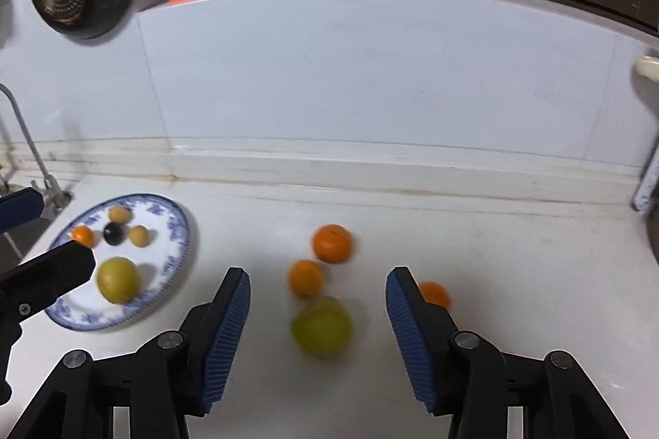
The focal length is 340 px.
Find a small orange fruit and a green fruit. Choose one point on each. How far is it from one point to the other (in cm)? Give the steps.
Small orange fruit: pixel (332, 241), depth ≈ 32.6 cm
Green fruit: pixel (323, 325), depth ≈ 23.9 cm
Difference in the image plane ≈ 5.1 cm
Depth difference = 32.6 - 23.9 = 8.7 cm
Distance = √(difference in the image plane² + depth difference²) = √(5.1² + 8.7²) = 10.1 cm
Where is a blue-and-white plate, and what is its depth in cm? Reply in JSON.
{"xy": [82, 310], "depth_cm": 28.0}
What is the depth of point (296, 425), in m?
0.209
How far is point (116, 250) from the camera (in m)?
0.357
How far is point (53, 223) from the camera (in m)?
0.406
